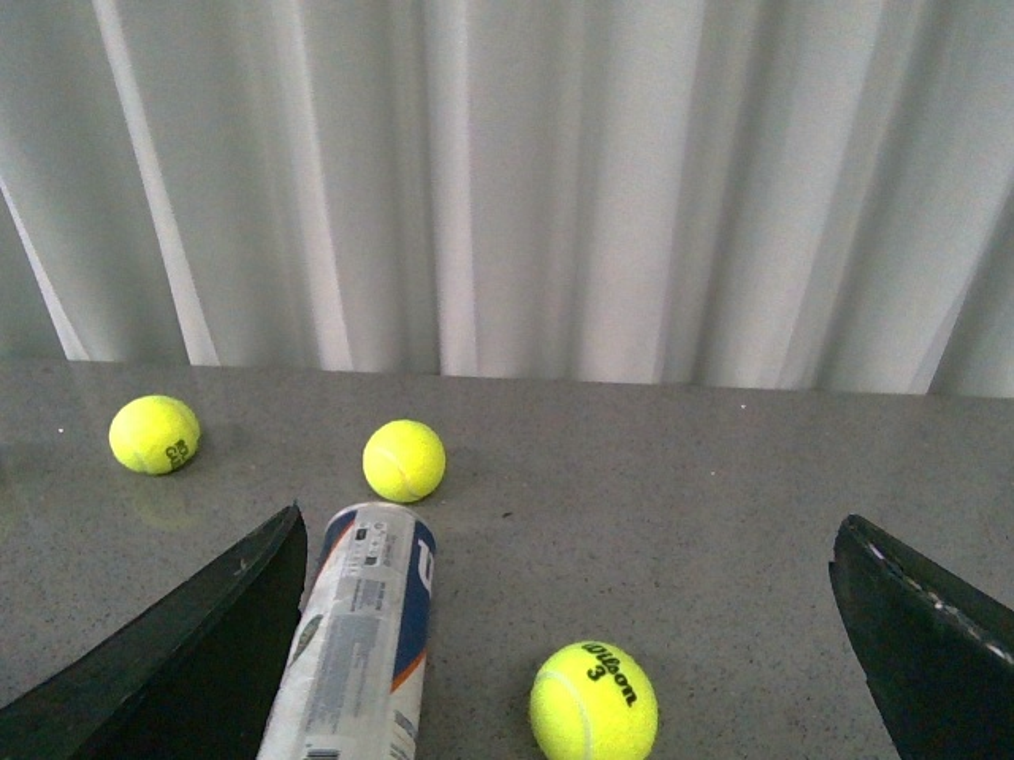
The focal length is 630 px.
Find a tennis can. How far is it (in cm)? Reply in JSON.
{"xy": [362, 646], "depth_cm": 30.9}
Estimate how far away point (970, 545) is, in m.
0.50
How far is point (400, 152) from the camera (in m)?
0.61
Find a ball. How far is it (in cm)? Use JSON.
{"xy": [594, 700], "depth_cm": 30.9}
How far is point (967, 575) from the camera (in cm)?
46.8
